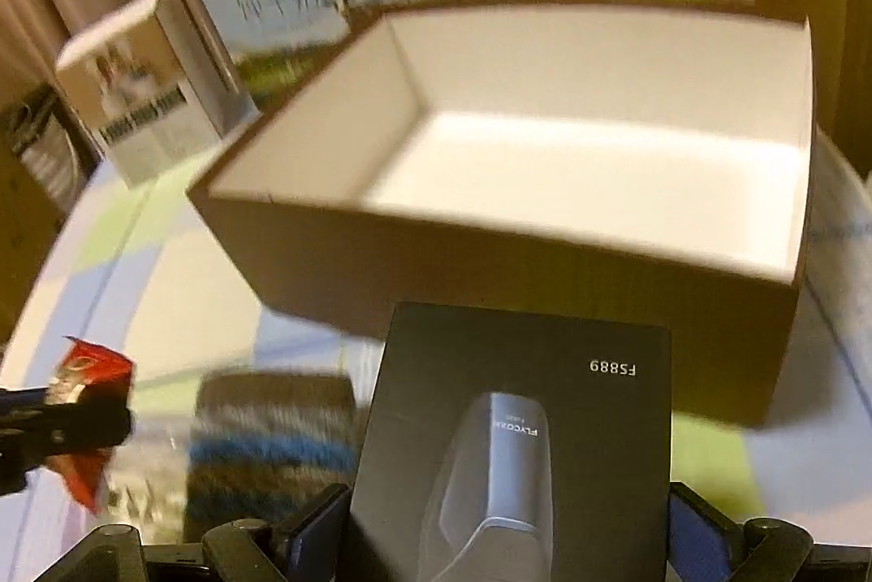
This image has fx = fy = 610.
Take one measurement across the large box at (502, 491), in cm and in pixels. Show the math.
True span ~ 6.7 cm
Opposite edges: (355, 481), (667, 503)
Span in the image = sqrt((667 - 355)**2 + (503 - 481)**2) = 313 px
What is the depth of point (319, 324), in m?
0.396
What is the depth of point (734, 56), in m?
0.361
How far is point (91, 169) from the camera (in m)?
1.392
